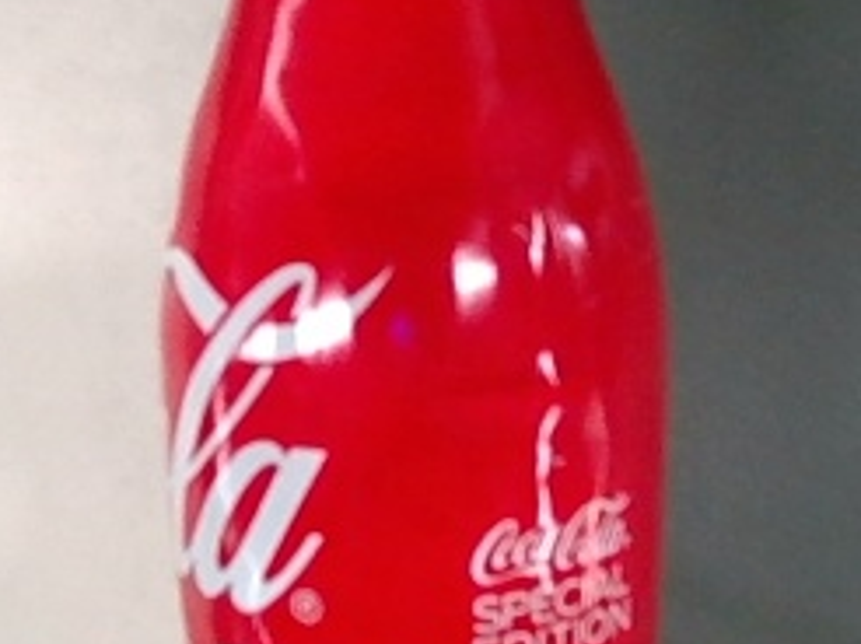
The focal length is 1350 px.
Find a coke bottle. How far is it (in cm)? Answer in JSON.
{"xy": [418, 260], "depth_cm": 11.1}
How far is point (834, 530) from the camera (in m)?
0.26
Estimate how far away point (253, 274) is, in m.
0.11
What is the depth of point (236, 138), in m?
0.12
